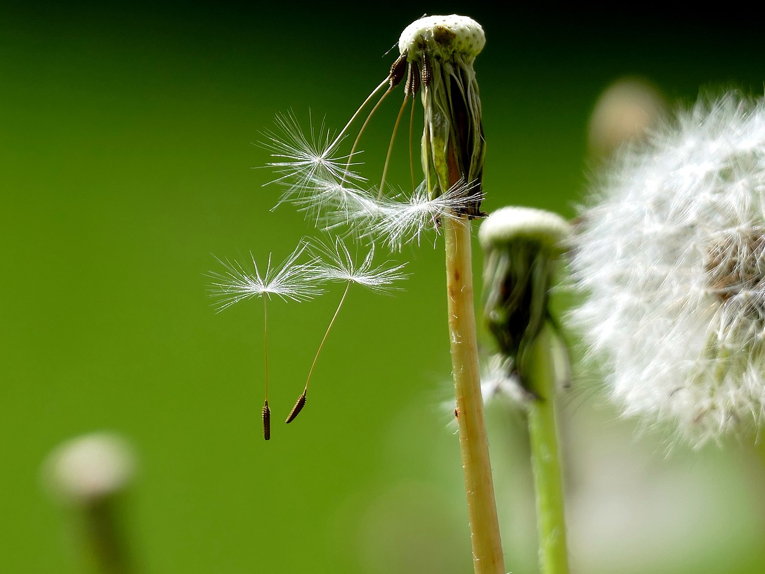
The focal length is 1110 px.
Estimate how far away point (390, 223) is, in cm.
8.6
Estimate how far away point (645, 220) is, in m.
0.110
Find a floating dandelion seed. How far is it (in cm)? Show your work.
Position in the image: (265, 287)
Opposite edges: (265, 439), (270, 256)
Span in pixels = √((270 − 265)² + (439 − 256)²) = 183 px
True span ≈ 1.5 cm
Depth = focal length × true span / span in pixels = 1110 × 1.5 / 183 = 9.1 cm
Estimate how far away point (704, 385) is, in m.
0.105
